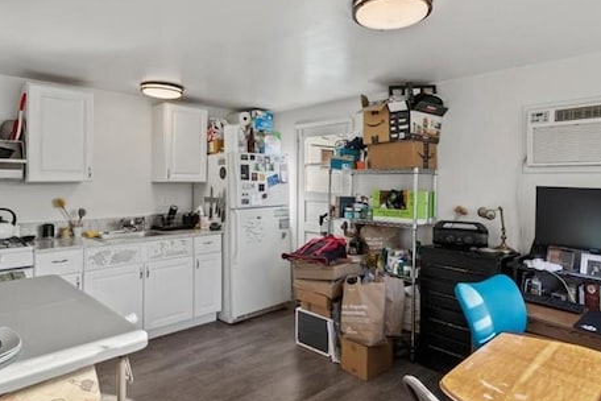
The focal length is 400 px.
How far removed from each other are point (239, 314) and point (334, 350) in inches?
50.0

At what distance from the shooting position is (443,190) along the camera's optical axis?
3432 mm

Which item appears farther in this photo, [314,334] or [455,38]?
[314,334]

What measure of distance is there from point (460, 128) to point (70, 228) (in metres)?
3.57

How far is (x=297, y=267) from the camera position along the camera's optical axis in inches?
137

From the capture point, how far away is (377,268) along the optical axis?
354 cm

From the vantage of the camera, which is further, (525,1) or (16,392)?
(525,1)

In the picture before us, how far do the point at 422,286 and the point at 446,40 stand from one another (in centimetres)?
181

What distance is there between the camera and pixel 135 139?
13.7 ft

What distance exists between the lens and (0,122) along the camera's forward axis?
11.1ft

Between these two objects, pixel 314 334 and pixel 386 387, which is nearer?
pixel 386 387

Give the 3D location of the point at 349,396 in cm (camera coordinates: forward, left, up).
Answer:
(272, -33, -129)

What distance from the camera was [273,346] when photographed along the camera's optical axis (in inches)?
139

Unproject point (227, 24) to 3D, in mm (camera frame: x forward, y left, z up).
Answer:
(2205, 410, 990)

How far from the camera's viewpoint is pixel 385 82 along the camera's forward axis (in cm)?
339

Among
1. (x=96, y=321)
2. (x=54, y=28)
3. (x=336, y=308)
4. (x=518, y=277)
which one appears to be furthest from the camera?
(x=336, y=308)

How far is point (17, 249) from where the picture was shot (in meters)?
2.97

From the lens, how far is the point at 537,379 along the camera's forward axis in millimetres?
1548

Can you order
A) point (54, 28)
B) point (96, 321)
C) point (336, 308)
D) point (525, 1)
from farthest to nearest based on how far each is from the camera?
point (336, 308) > point (54, 28) > point (525, 1) > point (96, 321)

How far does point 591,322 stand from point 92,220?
3987 millimetres

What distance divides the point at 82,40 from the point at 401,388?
10.2 ft

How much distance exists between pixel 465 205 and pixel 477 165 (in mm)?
336

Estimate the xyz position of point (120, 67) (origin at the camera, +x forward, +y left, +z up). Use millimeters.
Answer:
(3087, 1402, 1037)
